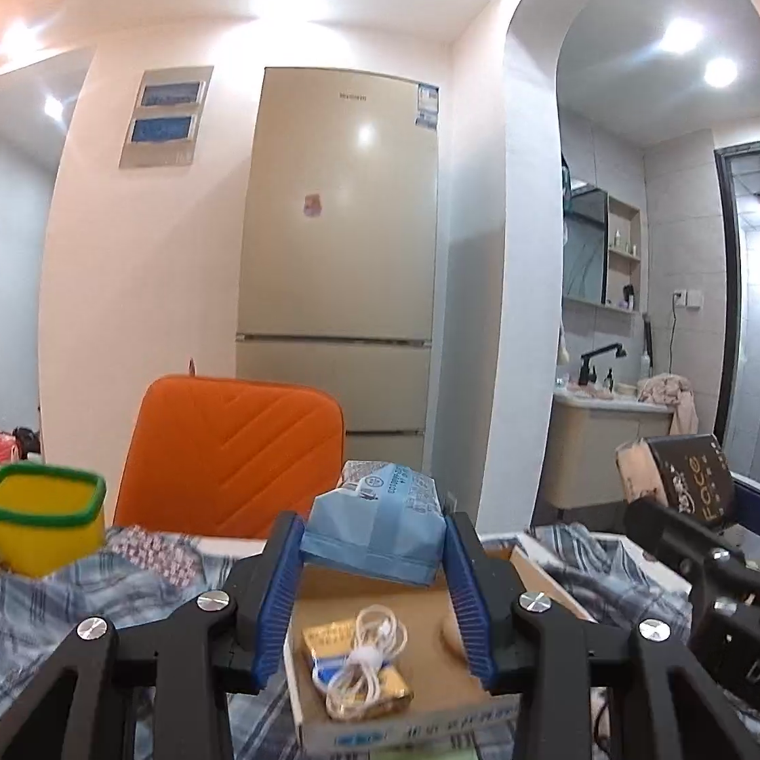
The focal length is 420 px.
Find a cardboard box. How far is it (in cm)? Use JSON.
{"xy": [424, 664], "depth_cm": 28.9}
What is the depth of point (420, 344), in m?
1.11
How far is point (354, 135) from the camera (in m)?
0.96
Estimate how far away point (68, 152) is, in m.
1.15
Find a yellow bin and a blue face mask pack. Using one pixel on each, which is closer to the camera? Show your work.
Yellow bin: pixel (55, 535), depth: about 28.7 cm
Blue face mask pack: pixel (375, 526), depth: about 10.7 cm
Depths: 10.7 < 28.7
Closer to the camera: blue face mask pack
